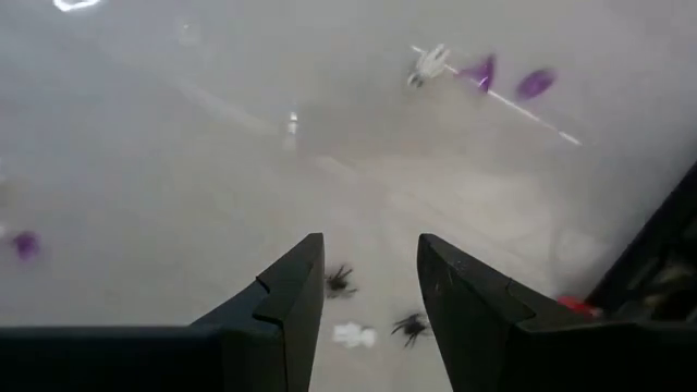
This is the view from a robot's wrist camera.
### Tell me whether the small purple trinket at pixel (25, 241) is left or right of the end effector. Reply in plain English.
From the hand's current position, the small purple trinket at pixel (25, 241) is to the left.

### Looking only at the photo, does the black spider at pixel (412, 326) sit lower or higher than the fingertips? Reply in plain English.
The black spider at pixel (412, 326) is lower in the photo.

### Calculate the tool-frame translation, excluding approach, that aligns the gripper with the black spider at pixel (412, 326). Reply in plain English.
The sideways and vertical offset from the gripper's axis to the black spider at pixel (412, 326) is 4.4 cm right and 14.8 cm down.

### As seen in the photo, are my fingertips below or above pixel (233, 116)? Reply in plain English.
The fingertips appear below pixel (233, 116) in the photo.

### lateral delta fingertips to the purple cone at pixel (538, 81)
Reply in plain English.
Lining my fingers up with the purple cone at pixel (538, 81) takes a sideways move of 11.8 cm right.

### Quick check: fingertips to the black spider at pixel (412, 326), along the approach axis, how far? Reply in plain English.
Only counting the approach direction, the black spider at pixel (412, 326) is forward of the fingertip plane by 13.9 cm.

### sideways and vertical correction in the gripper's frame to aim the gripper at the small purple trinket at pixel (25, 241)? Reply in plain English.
Aligning the claw with the small purple trinket at pixel (25, 241) in the tool frame takes 26.8 cm left and 7.8 cm down.

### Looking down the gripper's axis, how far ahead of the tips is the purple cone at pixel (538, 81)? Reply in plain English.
Counting only the direction the gripper points, the purple cone at pixel (538, 81) is ahead of the jaw tips by 15.0 cm.

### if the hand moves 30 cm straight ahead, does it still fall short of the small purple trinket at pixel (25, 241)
No

